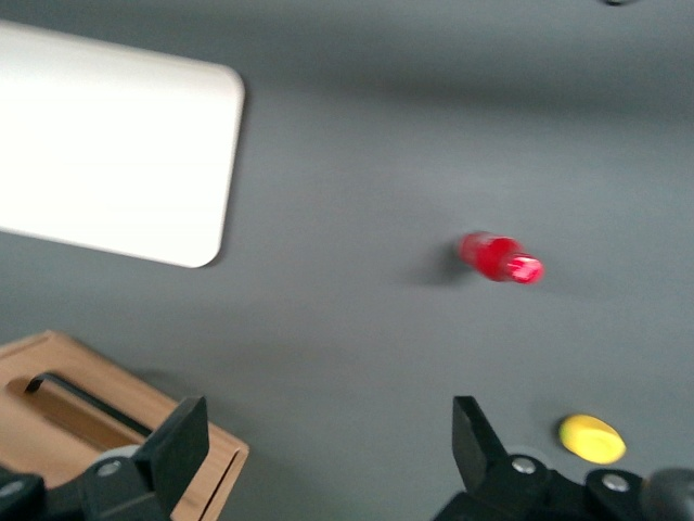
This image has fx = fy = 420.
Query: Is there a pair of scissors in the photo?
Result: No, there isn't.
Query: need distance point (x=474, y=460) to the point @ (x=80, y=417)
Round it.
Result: approximately 21 inches
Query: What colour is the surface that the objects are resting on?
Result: The surface is grey.
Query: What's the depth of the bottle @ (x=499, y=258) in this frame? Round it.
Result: approximately 17 inches
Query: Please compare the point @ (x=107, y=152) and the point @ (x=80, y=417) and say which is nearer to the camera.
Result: the point @ (x=80, y=417)
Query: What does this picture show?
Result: A grey surface holds a white rounded-corner panel, a small red bottle-shaped object, a round yellow object and a wooden piece with a black handle, with black gripper fingers at the bottom edge.
